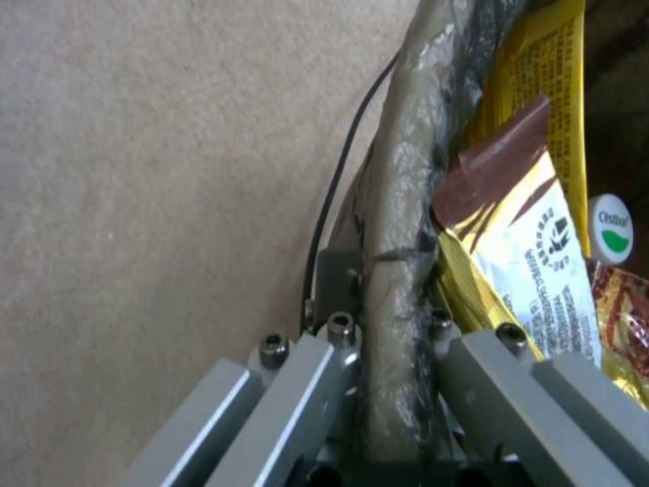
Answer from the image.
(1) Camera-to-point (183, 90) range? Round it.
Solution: 32 centimetres
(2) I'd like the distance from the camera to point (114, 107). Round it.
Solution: 30 centimetres
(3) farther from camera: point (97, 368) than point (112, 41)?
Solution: No
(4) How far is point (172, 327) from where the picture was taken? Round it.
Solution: 29 centimetres
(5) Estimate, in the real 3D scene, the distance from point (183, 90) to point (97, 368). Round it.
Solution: 20 centimetres
